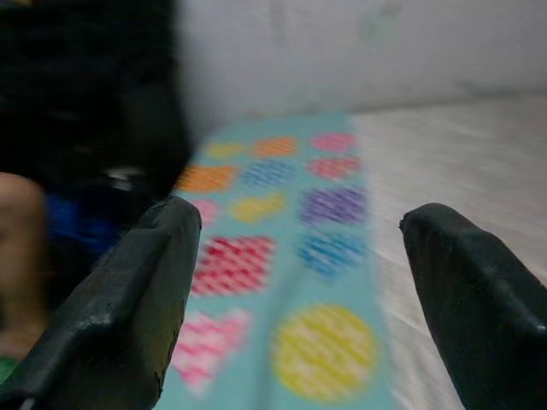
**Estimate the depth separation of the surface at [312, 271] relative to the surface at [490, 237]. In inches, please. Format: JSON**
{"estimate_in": 19.6}

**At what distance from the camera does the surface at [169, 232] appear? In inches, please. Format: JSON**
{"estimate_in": 3.0}

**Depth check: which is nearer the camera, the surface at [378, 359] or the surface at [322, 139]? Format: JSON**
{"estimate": "surface at [378, 359]"}

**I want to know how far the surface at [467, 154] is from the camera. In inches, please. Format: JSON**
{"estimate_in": 34.0}

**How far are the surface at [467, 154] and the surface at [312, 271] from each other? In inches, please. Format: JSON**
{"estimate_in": 22.0}

